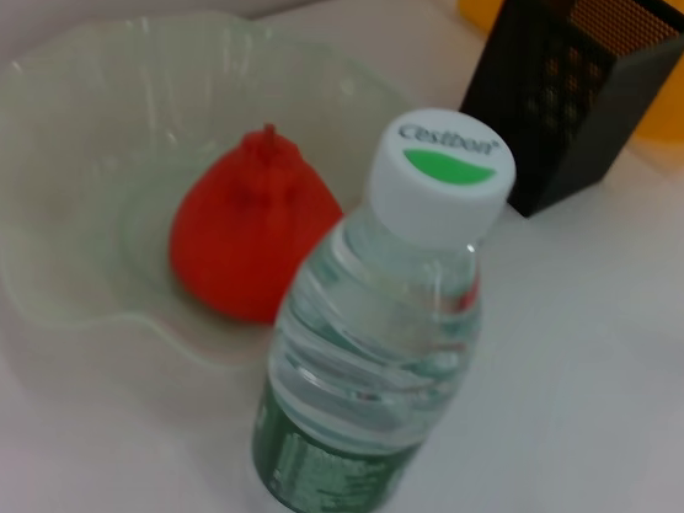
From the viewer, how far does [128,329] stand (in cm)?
32.7

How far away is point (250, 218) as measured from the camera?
0.31m

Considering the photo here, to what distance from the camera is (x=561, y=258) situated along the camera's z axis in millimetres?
408

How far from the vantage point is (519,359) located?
0.36 metres

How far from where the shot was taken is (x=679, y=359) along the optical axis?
0.38m

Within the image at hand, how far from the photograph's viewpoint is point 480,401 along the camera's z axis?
337 mm

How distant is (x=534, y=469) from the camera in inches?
12.58

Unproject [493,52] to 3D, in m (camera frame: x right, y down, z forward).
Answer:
(0.080, -0.107, 0.399)

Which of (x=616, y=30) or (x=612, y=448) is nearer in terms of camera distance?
(x=612, y=448)

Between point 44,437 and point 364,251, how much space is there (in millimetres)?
173

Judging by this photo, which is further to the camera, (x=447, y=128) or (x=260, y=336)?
(x=260, y=336)

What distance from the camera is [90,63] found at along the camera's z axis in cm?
37.4

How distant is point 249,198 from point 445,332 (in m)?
0.14

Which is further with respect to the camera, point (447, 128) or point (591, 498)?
point (591, 498)

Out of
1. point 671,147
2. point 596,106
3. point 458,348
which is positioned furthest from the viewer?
point 671,147

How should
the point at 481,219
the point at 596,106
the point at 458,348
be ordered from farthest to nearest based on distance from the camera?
1. the point at 596,106
2. the point at 458,348
3. the point at 481,219

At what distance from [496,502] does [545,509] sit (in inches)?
0.82

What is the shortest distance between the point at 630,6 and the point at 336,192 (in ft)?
0.60

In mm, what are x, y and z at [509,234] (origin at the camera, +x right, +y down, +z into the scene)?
(92, -12, 413)

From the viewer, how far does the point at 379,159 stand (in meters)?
0.17

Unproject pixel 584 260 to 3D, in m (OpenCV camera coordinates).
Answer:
(0.132, 0.002, 0.410)

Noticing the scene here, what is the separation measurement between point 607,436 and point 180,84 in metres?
0.28

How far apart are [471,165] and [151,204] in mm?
240
